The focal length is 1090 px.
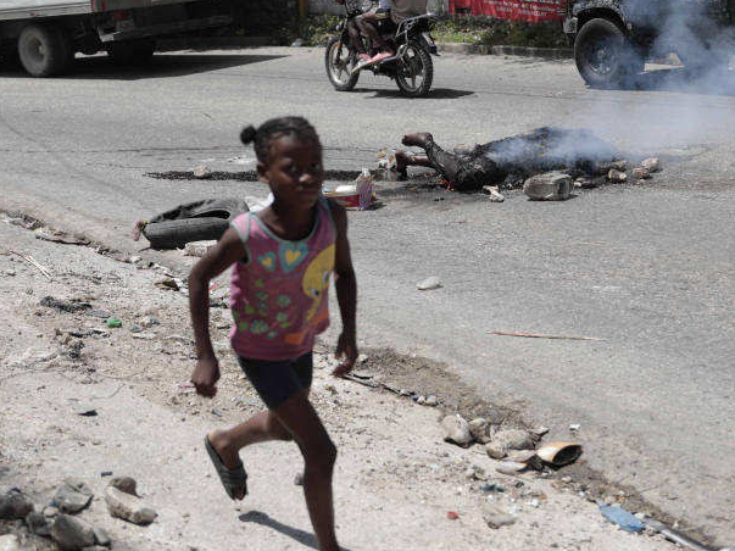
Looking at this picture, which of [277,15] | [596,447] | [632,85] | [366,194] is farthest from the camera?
[277,15]

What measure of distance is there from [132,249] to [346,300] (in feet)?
13.9

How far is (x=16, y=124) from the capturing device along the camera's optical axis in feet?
41.6

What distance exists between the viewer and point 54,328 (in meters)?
5.37

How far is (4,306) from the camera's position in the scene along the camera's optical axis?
221 inches

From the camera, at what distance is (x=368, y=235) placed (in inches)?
291

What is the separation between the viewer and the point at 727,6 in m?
11.5

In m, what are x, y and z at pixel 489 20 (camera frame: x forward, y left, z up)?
(18.96, -2.14, 4.49)

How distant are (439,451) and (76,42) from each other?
15.2 m

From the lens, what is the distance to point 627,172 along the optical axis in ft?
27.2

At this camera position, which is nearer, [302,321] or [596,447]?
[302,321]

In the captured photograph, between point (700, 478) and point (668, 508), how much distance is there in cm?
24

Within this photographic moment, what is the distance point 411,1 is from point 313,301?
1007 cm

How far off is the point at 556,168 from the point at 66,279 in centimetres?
383

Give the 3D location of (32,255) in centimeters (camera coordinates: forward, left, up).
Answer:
(683, 207, 13)

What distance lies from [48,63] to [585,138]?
11.7m

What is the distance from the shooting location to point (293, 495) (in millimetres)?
3861

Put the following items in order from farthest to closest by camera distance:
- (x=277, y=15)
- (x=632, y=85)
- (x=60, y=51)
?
(x=277, y=15) → (x=60, y=51) → (x=632, y=85)

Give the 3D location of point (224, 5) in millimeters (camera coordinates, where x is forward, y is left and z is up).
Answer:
(23859, 3128, 5924)

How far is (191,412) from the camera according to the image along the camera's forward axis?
4.50 metres

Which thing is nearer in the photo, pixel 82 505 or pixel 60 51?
pixel 82 505

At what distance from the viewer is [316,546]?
354cm

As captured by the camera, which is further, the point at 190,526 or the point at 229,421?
the point at 229,421
